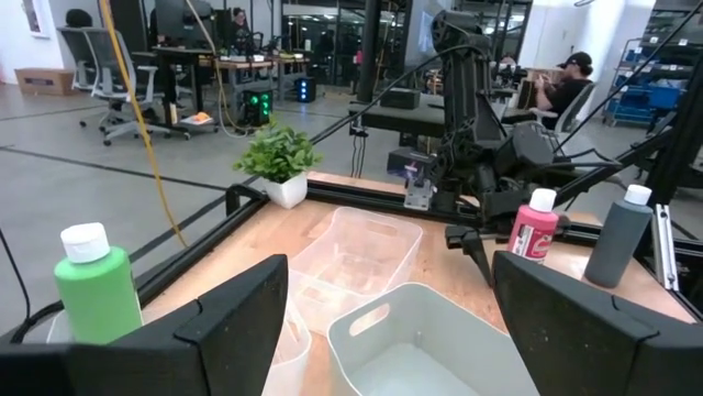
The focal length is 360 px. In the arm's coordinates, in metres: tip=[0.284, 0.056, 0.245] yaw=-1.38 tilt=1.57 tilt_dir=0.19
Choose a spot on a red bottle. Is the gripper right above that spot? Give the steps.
Red bottle: at (535, 221)
Going straight down, the gripper lands: below the picture
Error right in the picture: about 0.234 m
Error up in the picture: about 0.327 m
Picture right, in the arm's axes = (cos(yaw), sin(yaw)) = (cos(-1.38), sin(-1.38)) = (0.190, -0.982)
Picture up, in the arm's axes = (-sin(yaw), cos(yaw)) = (0.982, 0.190)
Move = error right * picture right + error up * picture up = 0.234 * (0.190, -0.982) + 0.327 * (0.982, 0.190) = (0.366, -0.168) m
Target = tip + move = (0.284, 0.056) + (0.366, -0.168) = (0.650, -0.112) m
Distance to move = sqrt(0.366^2 + (-0.168)^2) = 0.403 m
Lined up (within 0.02 m)? 0.403 >= 0.02, so no
